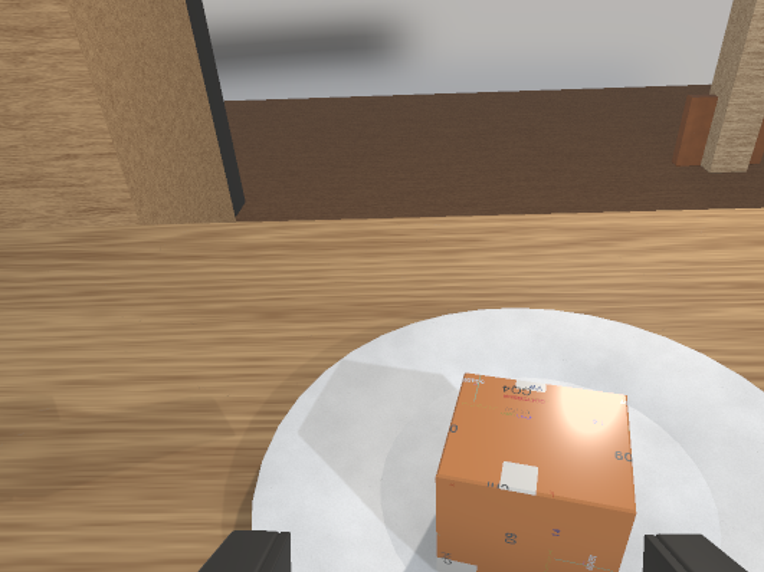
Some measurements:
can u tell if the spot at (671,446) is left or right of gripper right
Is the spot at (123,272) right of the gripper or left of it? left
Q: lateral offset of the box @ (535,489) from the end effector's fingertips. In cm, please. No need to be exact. right: 3 centimeters
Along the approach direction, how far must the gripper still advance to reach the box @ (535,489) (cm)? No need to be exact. 8 centimeters
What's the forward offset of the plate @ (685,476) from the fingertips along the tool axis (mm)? 148 millimeters
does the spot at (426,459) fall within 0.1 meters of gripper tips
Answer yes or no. no
